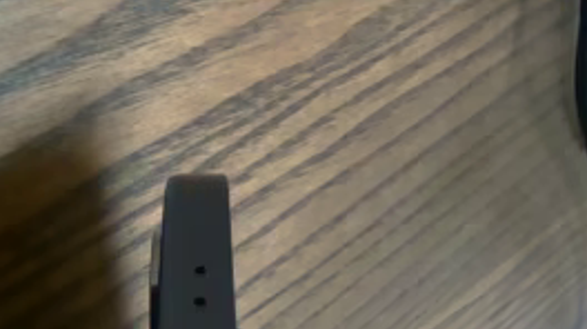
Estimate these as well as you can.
the surface at (116, 325) observed depth:
5 inches
farther from camera (the surface at (488, 132) vs the surface at (76, 192)):
the surface at (488, 132)
the surface at (412, 225) depth (from camera):
8 inches
